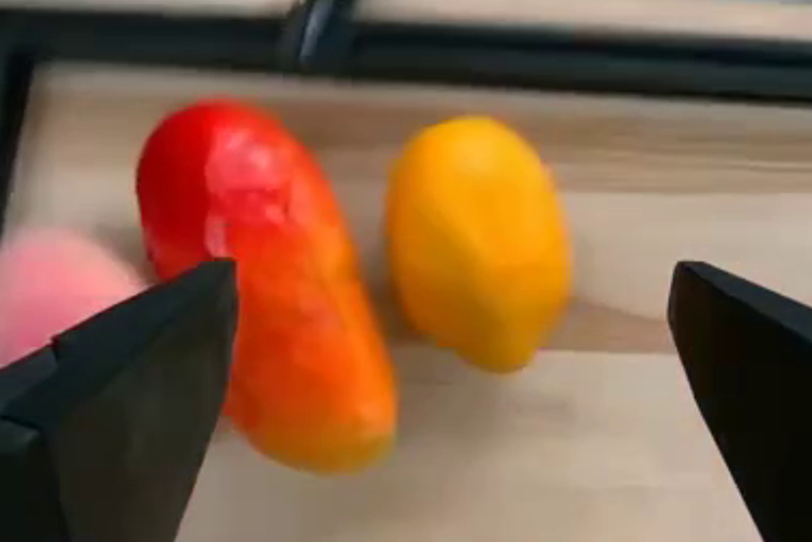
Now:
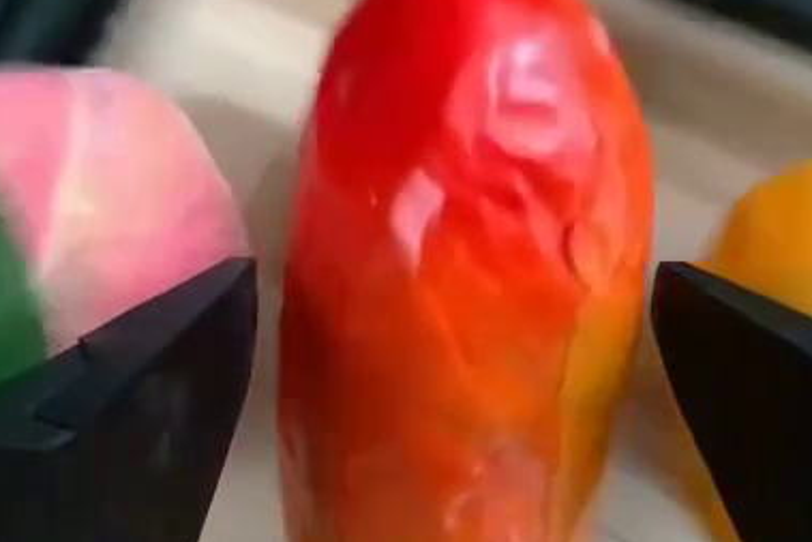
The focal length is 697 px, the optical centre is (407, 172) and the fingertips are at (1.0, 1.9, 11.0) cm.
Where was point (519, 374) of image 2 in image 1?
[295, 277]
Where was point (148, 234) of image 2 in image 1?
[80, 298]
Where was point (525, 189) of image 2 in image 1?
[259, 201]
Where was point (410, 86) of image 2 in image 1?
[185, 181]
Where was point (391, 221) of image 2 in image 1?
[206, 246]
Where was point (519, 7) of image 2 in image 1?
[227, 124]
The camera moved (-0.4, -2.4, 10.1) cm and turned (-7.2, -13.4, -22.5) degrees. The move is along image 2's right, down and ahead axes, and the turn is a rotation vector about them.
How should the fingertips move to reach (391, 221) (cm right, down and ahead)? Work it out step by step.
Match in image 1: (206, 246)
Lens distortion: small
Corrected for the turn = (206, 246) rotated by (7.2, 13.4, 22.5) degrees = (375, 111)
Disparity in y = 111 − 221 = -110 px
Pixels from centre = 111 − 172 = -61 px
Depth = (focal length × move down − pixels from centre × move ahead) / disparity = (697 × (-2.4) − (-61) × 10.1) / (-110) = (-1672.8 − (-616.1)) / (-110) = -1056.7 / (-110) = 9.6 cm
Right of the camera = (x − centre x) × depth / focal length = (391 − 407) × 9.6 / 697 = -0.2 cm
Down from the camera = (y − centre y) × depth / focal length = (221 − 172) × 9.6 / 697 = 0.7 cm
Offset = (right, down, depth) − fingertips = (-0.2, 0.7, 9.6) − (1.0, 1.9, 11.0) = (-1.2, -1.2, -1.4) cm
Would the fingertips close on that exact spot? maybe
